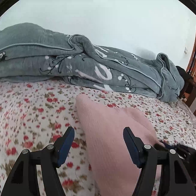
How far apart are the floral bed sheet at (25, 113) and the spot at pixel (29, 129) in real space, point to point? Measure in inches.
2.5 inches
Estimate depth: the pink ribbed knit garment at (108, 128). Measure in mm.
192 millimetres
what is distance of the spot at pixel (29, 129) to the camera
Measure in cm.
17.4 centimetres
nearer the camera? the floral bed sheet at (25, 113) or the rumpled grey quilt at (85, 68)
the floral bed sheet
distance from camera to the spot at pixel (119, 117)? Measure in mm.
249 millimetres
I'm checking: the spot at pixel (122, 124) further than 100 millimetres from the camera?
yep
